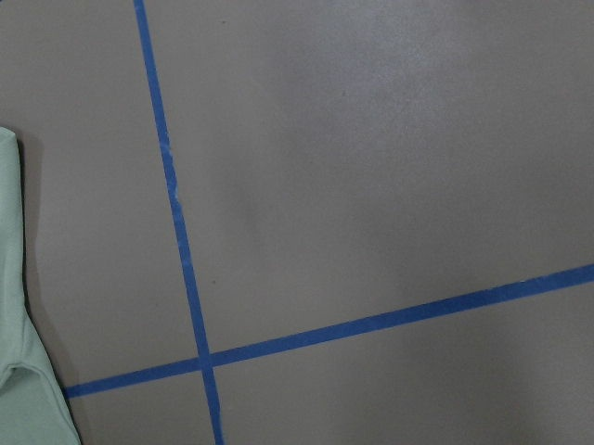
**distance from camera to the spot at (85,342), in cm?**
I'd estimate 36.8 centimeters.

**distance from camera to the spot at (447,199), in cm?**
I'd estimate 28.9 centimeters.

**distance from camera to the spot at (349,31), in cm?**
I'd estimate 32.5 centimeters.

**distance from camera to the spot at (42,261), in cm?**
I'd estimate 39.4 centimeters.

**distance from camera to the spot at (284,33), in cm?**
I'd estimate 34.2 centimeters.

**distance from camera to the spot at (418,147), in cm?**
I'd estimate 29.9 centimeters.

